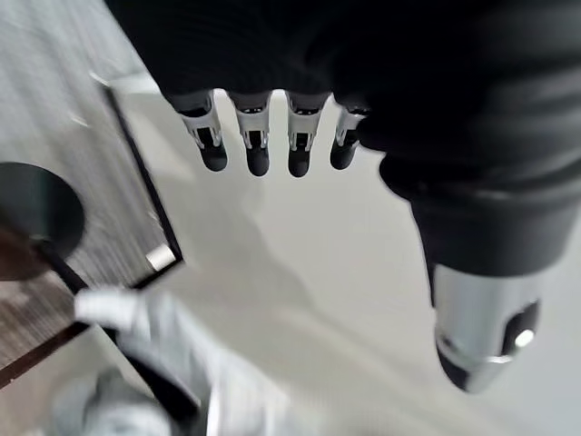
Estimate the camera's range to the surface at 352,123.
13.8 centimeters, roughly.
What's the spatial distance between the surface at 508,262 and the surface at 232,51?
roughly 8.5 centimeters
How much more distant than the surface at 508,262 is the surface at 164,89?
The surface at 164,89 is 2.2 centimeters farther back.
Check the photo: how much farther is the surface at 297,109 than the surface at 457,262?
Roughly 6.5 centimeters.
